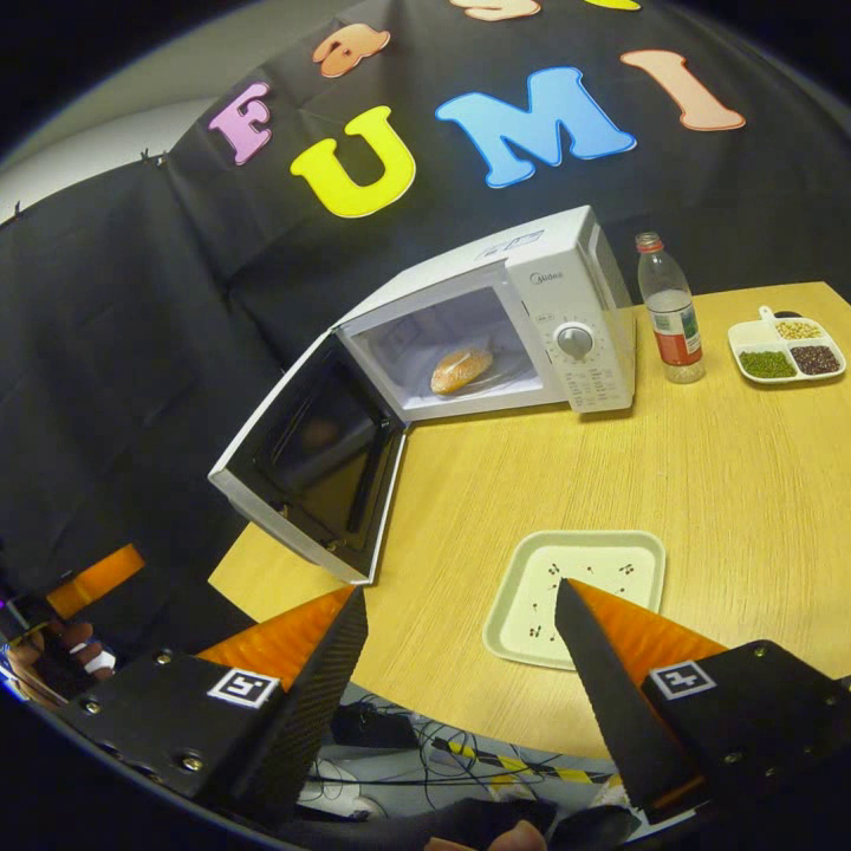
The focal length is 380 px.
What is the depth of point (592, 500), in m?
0.36
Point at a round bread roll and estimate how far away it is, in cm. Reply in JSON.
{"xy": [461, 369], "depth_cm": 56.6}
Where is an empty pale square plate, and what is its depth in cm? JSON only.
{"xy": [538, 591], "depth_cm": 30.6}
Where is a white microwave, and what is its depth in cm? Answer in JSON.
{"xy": [578, 301], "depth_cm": 35.2}
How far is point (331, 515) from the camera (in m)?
0.38
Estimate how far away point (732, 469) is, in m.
0.29
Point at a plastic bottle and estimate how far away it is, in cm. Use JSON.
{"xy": [669, 310], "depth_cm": 36.4}
